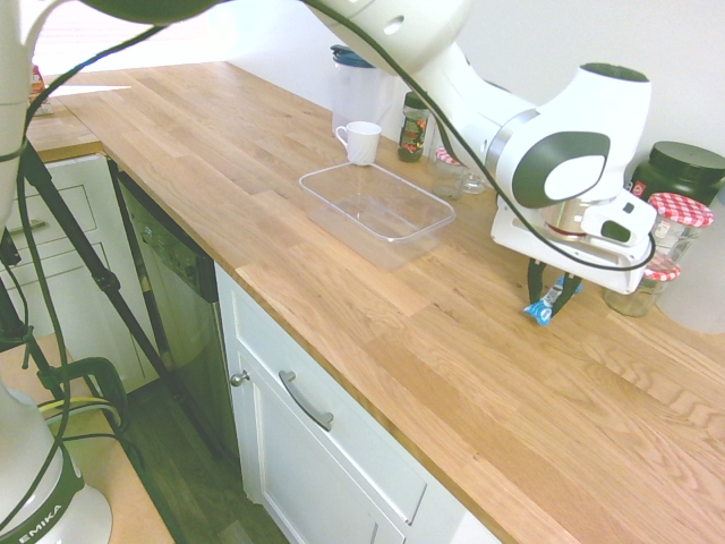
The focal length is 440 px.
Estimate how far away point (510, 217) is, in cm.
60.1
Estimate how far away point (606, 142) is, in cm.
42.4
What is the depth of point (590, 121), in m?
0.423
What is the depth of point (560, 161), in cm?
41.1
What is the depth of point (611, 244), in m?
0.513
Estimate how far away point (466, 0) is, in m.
0.292
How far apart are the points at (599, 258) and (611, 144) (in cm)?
16.6
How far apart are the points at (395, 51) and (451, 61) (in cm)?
16.1
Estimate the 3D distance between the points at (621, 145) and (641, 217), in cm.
9.5
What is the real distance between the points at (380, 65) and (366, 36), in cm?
3.8
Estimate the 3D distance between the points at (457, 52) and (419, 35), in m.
0.168
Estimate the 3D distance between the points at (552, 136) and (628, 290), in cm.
24.7
